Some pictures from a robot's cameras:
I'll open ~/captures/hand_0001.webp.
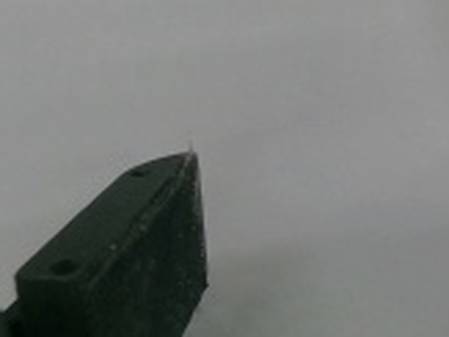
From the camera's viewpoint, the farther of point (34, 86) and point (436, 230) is point (34, 86).
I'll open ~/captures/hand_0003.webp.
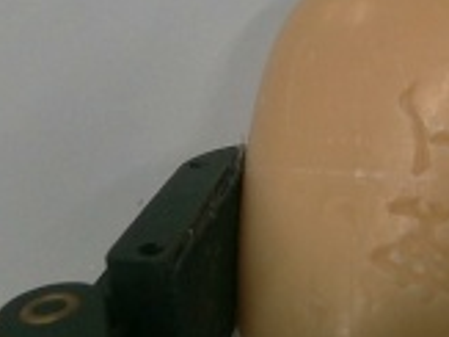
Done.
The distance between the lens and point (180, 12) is 12.6 cm.
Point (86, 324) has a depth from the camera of 6.7 cm.
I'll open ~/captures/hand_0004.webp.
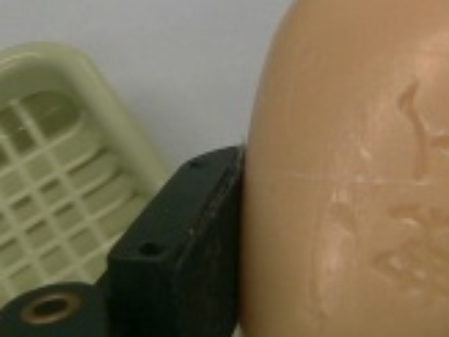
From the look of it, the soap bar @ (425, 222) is 7.2 cm from the camera.
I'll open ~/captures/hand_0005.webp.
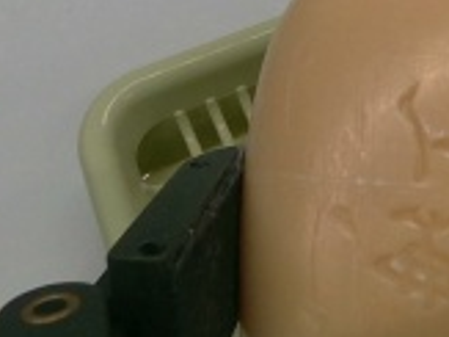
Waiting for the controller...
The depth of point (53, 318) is 7.0 cm.
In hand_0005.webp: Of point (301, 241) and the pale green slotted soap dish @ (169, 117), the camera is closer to point (301, 241).
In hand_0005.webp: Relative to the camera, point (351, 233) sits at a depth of 7.5 cm.
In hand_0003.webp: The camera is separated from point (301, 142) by 8.0 cm.
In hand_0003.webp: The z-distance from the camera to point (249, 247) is 8.4 cm.
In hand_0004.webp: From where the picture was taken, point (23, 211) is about 18.8 cm away.
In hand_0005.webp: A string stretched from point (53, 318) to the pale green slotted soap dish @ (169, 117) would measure 10.0 cm.
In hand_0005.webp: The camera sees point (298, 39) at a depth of 8.7 cm.
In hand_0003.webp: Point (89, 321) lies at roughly 6.8 cm from the camera.
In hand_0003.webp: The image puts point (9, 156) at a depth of 12.4 cm.
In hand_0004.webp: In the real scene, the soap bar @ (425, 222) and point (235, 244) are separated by 2.8 cm, point to point.
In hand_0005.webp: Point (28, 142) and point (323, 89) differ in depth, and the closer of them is point (323, 89).
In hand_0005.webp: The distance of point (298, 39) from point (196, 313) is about 4.1 cm.
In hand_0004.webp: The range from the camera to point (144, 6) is 23.7 cm.
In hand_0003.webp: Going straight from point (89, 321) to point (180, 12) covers 7.5 cm.
